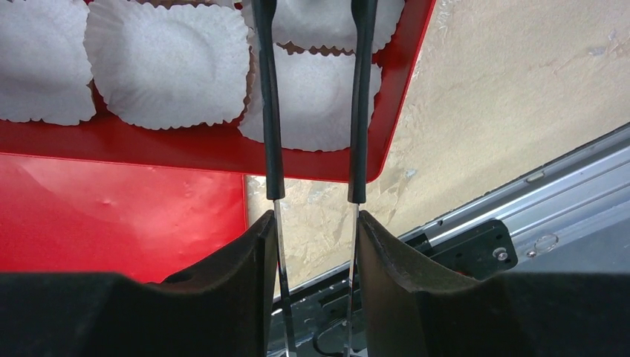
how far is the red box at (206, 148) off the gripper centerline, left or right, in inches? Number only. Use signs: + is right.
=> -2.6
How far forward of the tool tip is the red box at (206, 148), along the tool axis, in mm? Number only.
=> 54
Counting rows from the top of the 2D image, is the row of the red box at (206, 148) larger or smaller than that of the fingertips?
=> smaller
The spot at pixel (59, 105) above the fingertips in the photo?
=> yes
